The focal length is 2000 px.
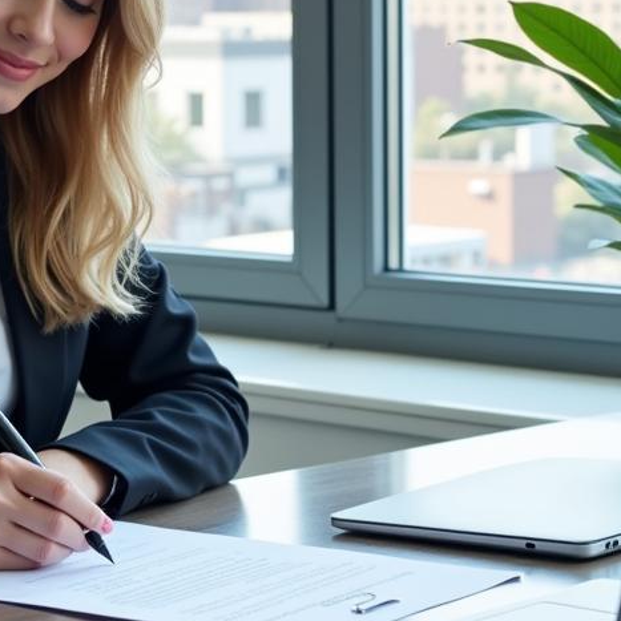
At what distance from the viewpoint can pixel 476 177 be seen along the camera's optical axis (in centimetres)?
267

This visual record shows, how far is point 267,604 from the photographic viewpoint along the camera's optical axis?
4.20ft

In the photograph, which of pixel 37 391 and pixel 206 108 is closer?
pixel 37 391

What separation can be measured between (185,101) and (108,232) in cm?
107

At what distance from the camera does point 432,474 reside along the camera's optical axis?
1.77 meters

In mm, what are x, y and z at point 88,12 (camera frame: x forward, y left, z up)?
(1902, 212, 285)

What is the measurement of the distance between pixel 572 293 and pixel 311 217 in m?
0.43

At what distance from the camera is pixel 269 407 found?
2.55 meters

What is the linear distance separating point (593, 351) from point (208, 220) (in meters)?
0.71

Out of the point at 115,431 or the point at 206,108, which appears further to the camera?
the point at 206,108

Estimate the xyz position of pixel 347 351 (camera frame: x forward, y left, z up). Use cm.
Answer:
(281, -5, -6)

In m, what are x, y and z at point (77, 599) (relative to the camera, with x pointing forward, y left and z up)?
(1.30, 0.15, -0.19)

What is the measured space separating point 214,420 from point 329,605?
0.55m

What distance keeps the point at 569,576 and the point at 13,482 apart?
393mm

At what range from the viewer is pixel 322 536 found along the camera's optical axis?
1.53 metres

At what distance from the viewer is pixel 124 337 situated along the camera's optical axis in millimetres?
1973

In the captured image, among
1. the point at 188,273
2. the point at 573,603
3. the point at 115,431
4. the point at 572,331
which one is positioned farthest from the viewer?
the point at 188,273

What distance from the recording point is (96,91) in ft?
6.60

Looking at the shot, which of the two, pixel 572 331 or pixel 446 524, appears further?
pixel 572 331

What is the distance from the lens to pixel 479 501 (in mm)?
1592

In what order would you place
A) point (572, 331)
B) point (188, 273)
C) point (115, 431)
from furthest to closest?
point (188, 273)
point (572, 331)
point (115, 431)

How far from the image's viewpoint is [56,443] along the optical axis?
166 cm

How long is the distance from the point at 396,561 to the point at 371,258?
1.38 m
